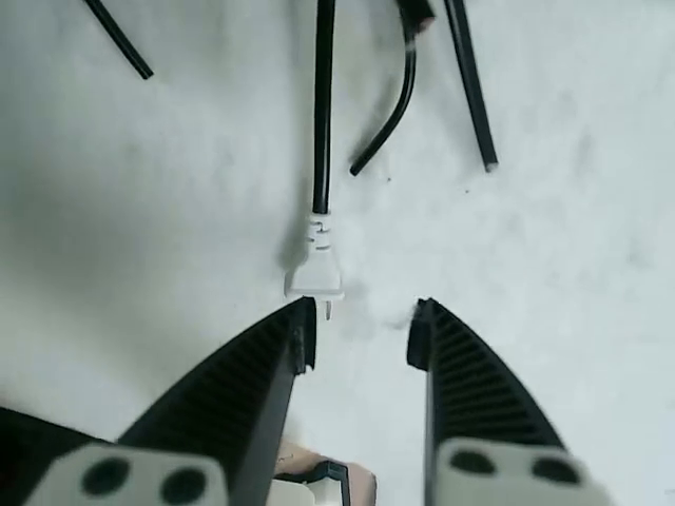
Prompt: I need to know: is pixel (408, 274) over 4 inches from the camera? True or false?
Response: true

Prompt: I need to know: is pixel (160, 319) over 13 inches from the camera? True or false?
Response: false

Prompt: I need to know: is the white two-prong plug at (314, 267) over 4 inches from the camera? True or false?
Response: true

Prompt: I need to know: is pixel (56, 272) over 20 inches from the camera? True or false?
Response: false

Prompt: I need to know: is pixel (181, 373) over 5 inches from the camera? True or false?
Response: true

